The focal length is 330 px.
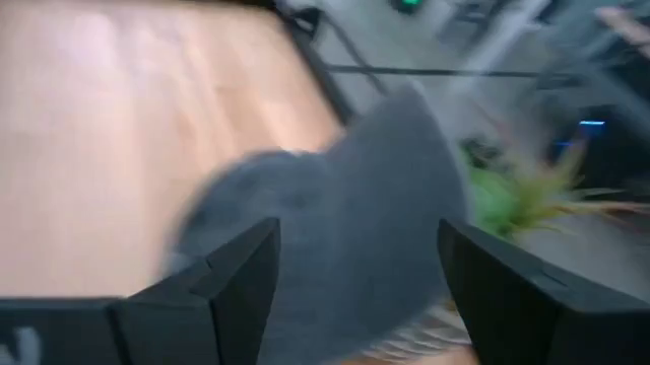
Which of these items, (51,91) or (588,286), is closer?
(588,286)

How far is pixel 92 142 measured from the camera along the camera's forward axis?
1.012ft

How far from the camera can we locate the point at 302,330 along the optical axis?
18.4cm

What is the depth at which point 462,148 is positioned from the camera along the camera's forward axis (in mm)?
231

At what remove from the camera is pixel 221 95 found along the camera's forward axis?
16.07 inches

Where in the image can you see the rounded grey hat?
[345,223]

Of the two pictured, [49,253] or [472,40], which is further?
[472,40]

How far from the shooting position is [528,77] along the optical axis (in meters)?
3.243

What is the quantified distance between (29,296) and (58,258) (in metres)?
0.030

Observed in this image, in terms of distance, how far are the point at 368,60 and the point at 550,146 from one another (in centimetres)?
151.4

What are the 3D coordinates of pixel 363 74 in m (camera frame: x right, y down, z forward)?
(0.254, -0.688, 2.150)

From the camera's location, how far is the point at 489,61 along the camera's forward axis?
3067 mm

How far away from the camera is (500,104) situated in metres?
2.648

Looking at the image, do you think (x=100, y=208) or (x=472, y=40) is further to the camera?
(x=472, y=40)

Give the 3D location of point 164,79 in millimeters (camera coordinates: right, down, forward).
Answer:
(-190, -119, 389)

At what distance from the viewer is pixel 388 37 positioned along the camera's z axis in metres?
2.621

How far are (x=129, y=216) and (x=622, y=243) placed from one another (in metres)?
2.893

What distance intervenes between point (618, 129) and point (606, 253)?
0.810 m
